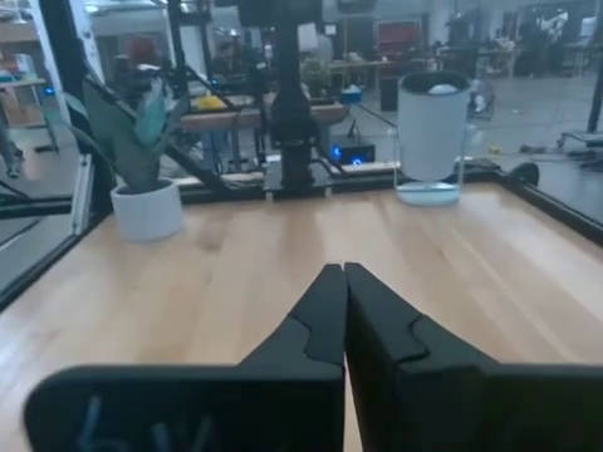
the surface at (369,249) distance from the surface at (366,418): 461 mm.
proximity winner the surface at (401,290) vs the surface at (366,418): The surface at (366,418).
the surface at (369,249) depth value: 536 mm.
